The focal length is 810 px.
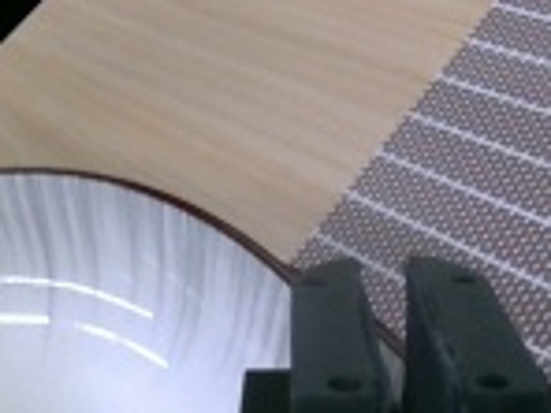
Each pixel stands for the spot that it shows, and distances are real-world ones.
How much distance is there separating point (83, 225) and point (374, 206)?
0.065m

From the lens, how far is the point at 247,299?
0.145m

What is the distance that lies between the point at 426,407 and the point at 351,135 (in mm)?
123

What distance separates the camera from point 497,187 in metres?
0.176

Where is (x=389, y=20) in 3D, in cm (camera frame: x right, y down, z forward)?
(3.1, -5.0, 22.2)

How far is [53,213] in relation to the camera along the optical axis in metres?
0.164

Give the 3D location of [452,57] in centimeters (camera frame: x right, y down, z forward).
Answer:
(4.4, -3.7, 20.4)

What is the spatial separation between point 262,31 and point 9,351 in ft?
0.392

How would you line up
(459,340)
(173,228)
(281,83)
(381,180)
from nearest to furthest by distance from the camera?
(459,340)
(173,228)
(381,180)
(281,83)

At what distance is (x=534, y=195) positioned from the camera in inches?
6.72

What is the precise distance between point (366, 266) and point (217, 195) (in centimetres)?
5.0

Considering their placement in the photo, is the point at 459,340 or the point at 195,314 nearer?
the point at 459,340

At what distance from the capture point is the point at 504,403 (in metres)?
0.074

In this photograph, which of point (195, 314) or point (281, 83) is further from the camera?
point (281, 83)

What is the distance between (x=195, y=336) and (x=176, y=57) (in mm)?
118

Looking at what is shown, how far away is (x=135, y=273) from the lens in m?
0.164

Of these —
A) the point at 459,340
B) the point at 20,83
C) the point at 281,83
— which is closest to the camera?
the point at 459,340

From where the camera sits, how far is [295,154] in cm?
20.7

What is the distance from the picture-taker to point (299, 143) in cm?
20.9

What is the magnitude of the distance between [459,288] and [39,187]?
94mm

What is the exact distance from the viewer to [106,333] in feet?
0.554

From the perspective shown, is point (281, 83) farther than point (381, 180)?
Yes

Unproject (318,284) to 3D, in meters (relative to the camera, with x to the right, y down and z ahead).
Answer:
(0.005, 0.010, 0.101)
